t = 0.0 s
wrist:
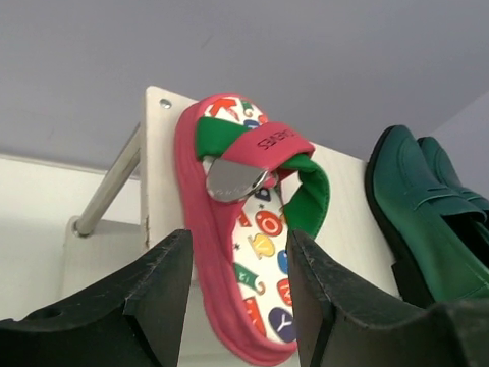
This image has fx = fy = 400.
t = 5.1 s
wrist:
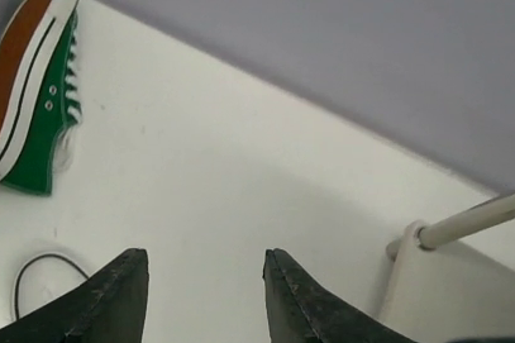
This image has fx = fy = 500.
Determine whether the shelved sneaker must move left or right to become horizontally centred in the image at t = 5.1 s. right
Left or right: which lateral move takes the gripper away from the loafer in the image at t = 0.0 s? left
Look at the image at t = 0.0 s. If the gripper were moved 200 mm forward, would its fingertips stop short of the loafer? nope
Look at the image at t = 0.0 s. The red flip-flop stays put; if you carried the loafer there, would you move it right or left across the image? left
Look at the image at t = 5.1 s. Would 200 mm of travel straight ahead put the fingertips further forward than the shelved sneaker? nope
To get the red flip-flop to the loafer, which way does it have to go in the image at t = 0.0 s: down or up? down
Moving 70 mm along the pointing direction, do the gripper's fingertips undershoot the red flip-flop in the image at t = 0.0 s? yep
